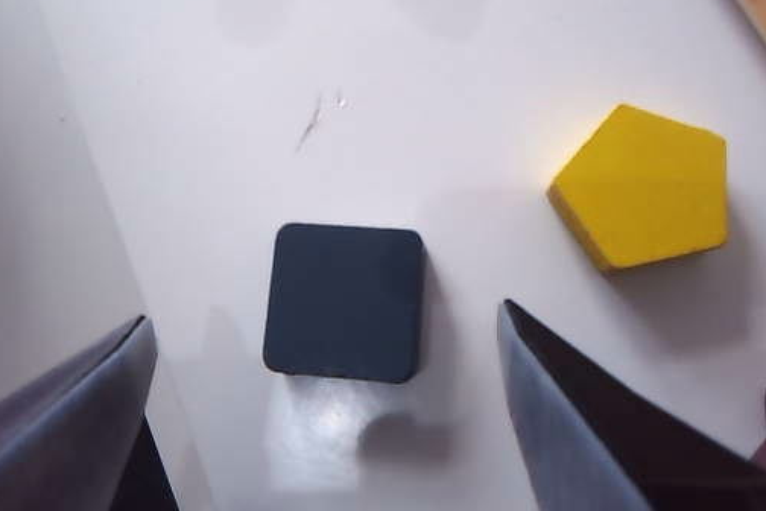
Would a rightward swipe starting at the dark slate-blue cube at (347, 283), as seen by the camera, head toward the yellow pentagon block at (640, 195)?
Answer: yes
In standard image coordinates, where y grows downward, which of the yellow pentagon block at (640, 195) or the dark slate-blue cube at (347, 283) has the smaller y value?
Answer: the yellow pentagon block
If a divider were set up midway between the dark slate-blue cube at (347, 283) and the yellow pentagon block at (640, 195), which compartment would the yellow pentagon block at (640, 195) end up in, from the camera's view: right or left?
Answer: right
